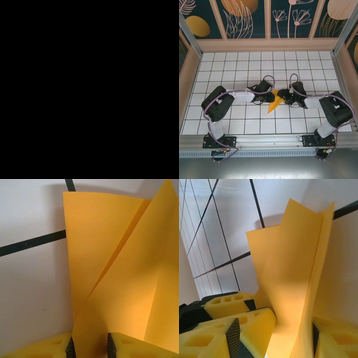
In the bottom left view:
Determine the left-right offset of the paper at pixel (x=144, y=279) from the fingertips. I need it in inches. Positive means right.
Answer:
1.2
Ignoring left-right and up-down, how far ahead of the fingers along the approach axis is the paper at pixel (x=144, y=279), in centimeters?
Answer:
2.6
